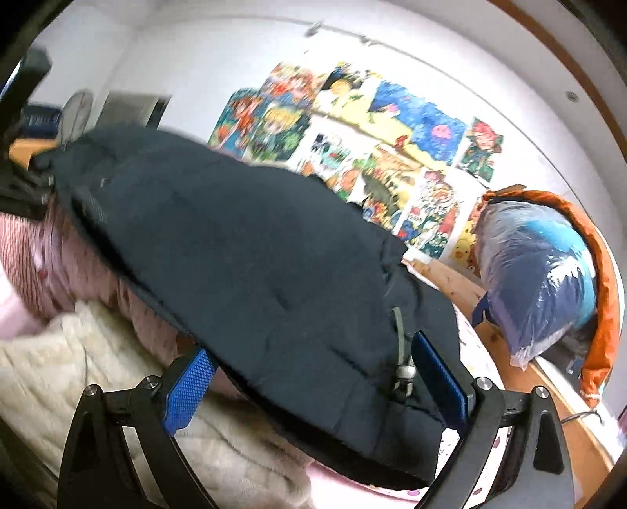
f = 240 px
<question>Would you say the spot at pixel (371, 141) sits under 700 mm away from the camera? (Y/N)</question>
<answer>N</answer>
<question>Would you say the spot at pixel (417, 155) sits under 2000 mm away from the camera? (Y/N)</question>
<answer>Y</answer>
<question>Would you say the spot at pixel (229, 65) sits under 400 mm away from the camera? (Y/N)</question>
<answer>N</answer>
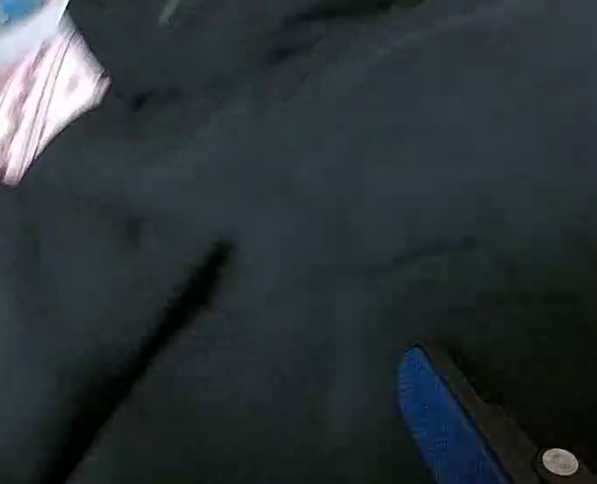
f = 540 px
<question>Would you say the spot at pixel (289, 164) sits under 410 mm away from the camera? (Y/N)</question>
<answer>Y</answer>
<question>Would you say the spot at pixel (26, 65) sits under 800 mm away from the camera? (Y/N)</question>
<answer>Y</answer>
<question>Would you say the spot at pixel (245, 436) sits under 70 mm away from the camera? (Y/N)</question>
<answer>N</answer>
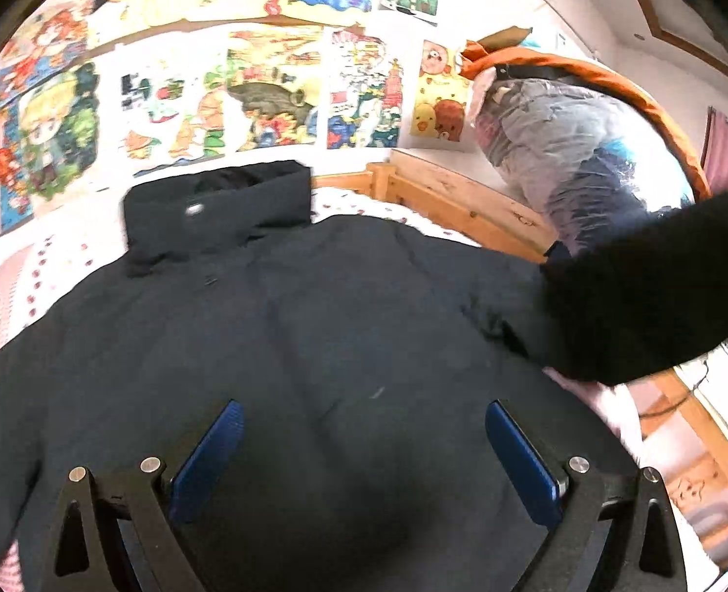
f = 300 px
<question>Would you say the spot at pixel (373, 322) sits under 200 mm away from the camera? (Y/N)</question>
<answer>N</answer>
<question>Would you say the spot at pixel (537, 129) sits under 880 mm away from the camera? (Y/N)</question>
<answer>Y</answer>
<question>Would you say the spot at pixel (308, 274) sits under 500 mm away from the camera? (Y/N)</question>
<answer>Y</answer>
